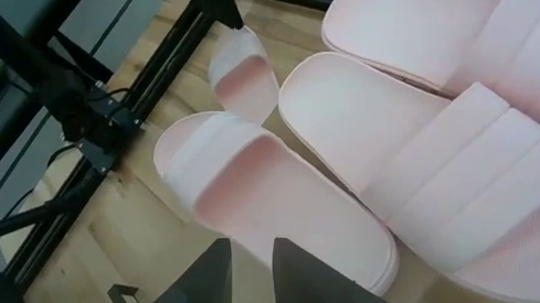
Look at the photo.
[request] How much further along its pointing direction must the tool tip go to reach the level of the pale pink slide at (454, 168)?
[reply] approximately 9.6 centimetres
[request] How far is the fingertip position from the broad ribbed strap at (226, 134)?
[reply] approximately 19.9 centimetres
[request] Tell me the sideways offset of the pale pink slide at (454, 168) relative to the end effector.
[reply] right 12.0 centimetres
